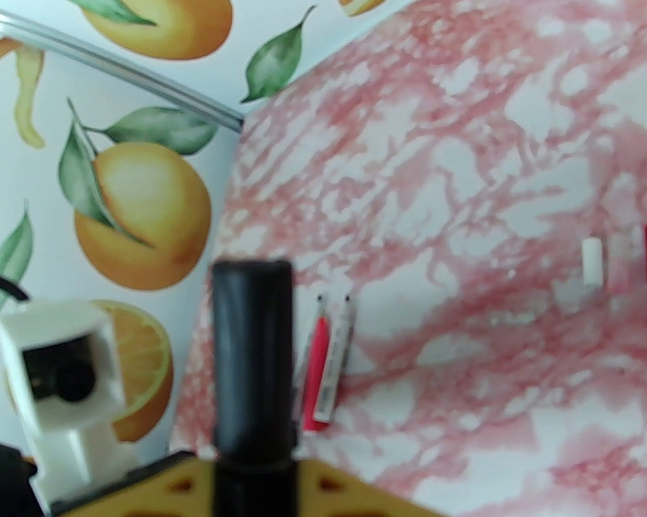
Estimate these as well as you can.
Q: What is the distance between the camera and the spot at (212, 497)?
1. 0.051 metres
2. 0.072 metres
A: 2
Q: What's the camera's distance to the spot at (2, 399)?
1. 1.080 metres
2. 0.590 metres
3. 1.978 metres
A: 2
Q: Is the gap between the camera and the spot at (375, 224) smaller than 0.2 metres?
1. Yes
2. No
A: 2
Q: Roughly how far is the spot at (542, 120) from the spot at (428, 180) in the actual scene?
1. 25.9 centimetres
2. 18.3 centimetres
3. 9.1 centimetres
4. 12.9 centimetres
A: 4
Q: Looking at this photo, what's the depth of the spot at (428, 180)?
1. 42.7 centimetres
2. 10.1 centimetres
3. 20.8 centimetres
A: 1
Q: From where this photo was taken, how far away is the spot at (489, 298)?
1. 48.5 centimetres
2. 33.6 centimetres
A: 2
